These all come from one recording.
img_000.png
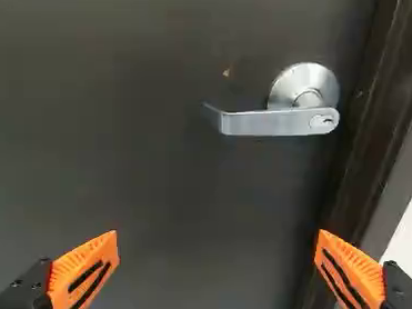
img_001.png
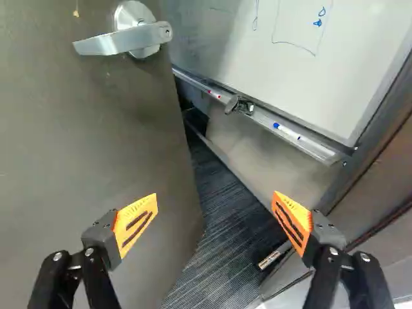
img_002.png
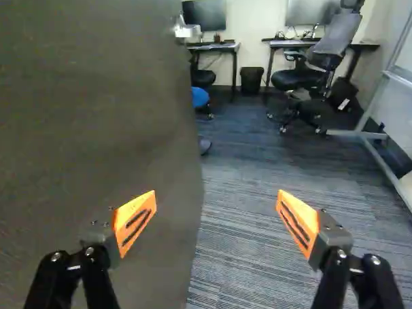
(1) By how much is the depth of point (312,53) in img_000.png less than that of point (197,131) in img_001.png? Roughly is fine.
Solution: 144 centimeters
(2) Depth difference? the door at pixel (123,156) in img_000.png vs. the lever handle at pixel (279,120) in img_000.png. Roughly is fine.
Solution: Approximately 8 centimeters
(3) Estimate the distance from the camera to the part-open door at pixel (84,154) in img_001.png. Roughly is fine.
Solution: Approximately 27 centimeters
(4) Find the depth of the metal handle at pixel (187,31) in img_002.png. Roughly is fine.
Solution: Approximately 54 centimeters
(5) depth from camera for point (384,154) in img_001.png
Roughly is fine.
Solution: Approximately 14 centimeters
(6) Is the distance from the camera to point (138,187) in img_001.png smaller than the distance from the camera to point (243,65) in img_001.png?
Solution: Yes
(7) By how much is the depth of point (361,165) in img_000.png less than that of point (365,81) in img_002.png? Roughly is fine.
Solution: 161 centimeters
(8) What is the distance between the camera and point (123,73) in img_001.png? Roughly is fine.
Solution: Approximately 28 centimeters
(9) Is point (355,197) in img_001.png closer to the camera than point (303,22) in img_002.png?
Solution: Yes
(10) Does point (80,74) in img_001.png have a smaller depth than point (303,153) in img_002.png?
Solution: Yes
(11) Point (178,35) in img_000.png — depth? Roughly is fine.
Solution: Approximately 29 centimeters
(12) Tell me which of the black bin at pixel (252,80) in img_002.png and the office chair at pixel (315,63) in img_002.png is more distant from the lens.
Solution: The black bin
